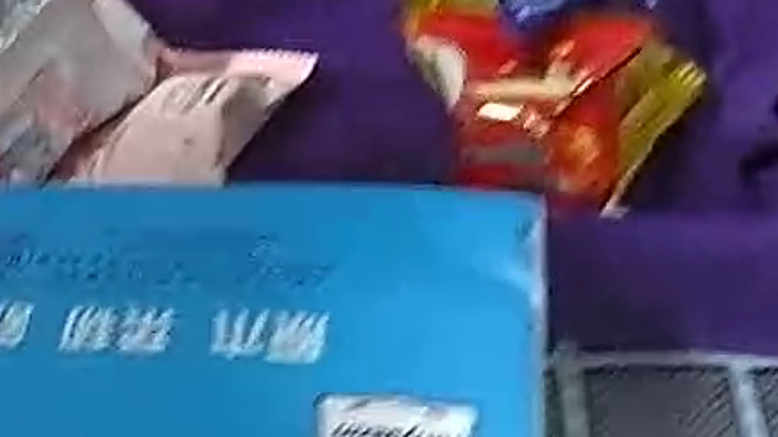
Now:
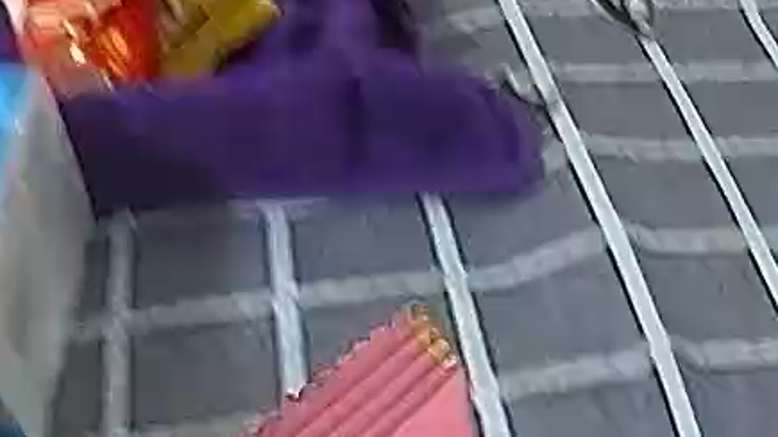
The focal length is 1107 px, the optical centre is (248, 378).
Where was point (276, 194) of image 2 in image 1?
[738, 348]
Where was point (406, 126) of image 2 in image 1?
out of view
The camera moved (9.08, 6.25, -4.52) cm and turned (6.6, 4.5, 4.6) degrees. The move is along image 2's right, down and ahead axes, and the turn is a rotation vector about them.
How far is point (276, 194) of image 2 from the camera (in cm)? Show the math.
Same point in image 1: (738, 348)
Lens distortion: too large to triangulate
Estimated depth ≈ 29.9 cm
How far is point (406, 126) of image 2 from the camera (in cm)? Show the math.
Same point in image 1: out of view, so can't triangulate
Estimated depth ≈ 28.4 cm
